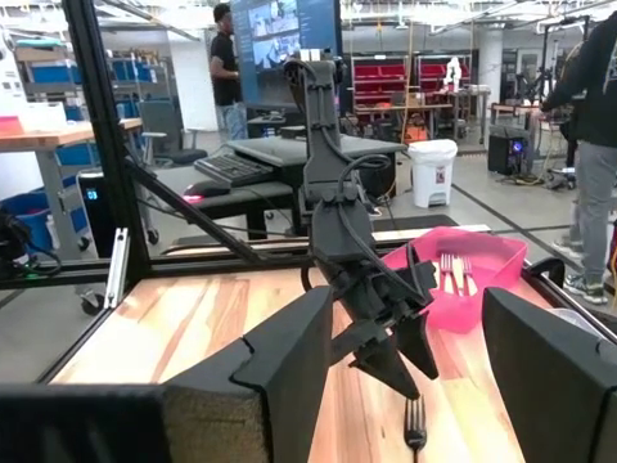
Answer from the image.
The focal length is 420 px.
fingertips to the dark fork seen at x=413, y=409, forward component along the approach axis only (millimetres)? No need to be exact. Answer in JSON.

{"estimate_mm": 270}

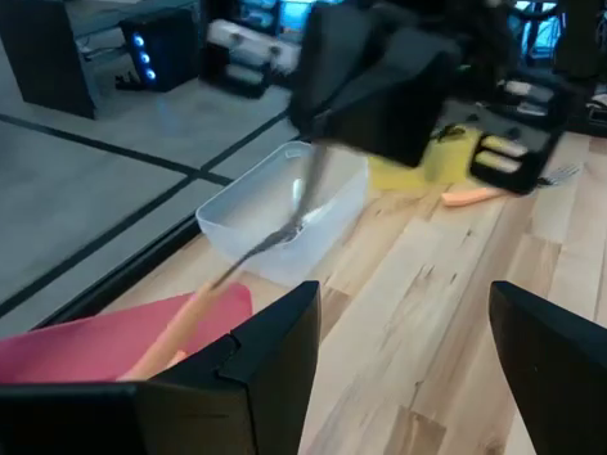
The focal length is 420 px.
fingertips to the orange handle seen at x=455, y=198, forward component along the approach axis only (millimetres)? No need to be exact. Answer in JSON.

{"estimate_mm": 421}

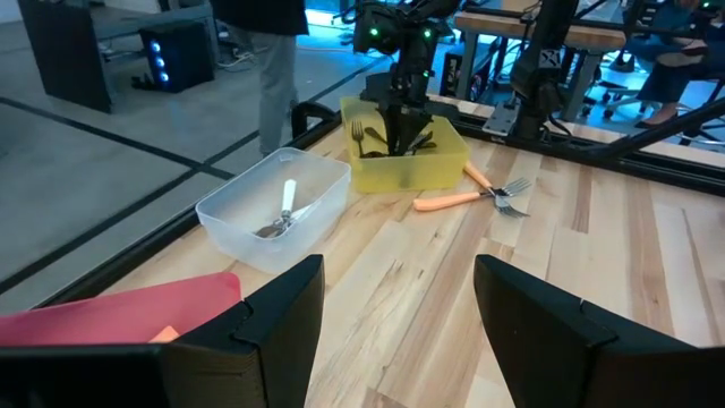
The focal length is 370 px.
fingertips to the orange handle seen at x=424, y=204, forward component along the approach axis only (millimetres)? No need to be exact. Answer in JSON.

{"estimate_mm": 418}

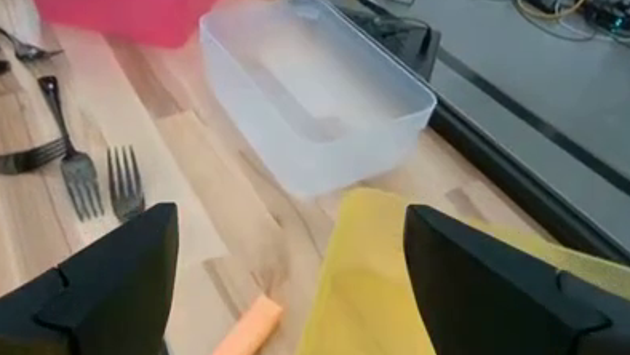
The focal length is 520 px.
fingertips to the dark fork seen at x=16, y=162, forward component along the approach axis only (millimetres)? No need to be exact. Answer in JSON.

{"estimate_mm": 271}

